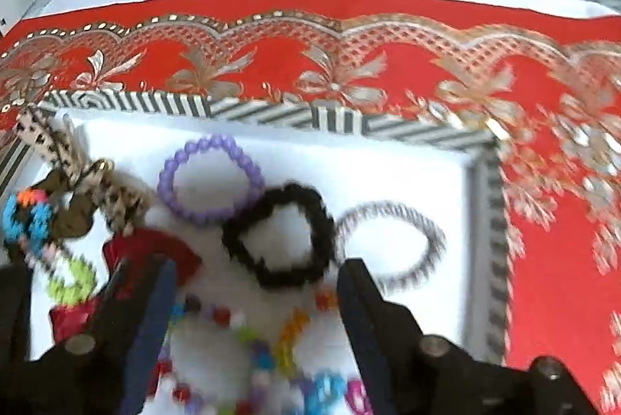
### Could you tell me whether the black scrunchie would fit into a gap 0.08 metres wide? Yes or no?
yes

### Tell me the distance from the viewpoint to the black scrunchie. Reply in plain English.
The black scrunchie sits about 0.237 metres away.

